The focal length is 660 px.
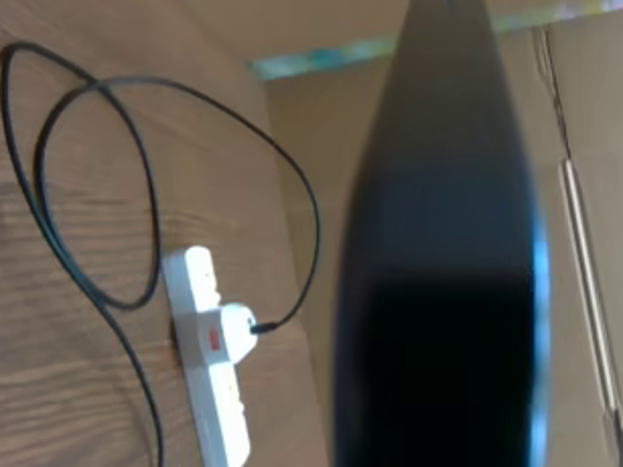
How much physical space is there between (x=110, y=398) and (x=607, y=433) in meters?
0.745

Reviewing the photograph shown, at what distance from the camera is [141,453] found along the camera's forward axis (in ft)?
1.660

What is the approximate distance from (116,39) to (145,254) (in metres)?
0.190

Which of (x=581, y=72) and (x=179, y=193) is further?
(x=581, y=72)

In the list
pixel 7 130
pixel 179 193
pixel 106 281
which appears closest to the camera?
pixel 7 130

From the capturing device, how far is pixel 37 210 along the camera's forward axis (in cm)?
44.3

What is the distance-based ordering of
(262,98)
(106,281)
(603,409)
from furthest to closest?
1. (262,98)
2. (603,409)
3. (106,281)

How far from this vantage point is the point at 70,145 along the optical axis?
19.68 inches

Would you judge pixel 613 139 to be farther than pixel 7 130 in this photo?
Yes

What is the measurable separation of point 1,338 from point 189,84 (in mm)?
419

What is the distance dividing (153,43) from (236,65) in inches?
10.20

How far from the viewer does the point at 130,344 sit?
0.524 metres

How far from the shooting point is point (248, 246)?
0.836m

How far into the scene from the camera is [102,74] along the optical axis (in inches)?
22.32

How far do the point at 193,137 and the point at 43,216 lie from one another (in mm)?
296

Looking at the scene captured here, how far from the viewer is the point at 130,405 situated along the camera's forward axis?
50.7 centimetres

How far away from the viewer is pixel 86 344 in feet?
1.542

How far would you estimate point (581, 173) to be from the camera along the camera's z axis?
0.940m

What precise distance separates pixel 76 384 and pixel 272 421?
0.381 meters

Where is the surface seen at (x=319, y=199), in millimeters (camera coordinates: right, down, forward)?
(16, -51, 1033)

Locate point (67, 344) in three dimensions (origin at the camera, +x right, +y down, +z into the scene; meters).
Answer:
(-0.155, 0.072, 0.450)

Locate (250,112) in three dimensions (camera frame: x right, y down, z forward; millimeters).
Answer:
(-81, -168, 948)

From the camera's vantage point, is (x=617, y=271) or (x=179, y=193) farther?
(x=617, y=271)
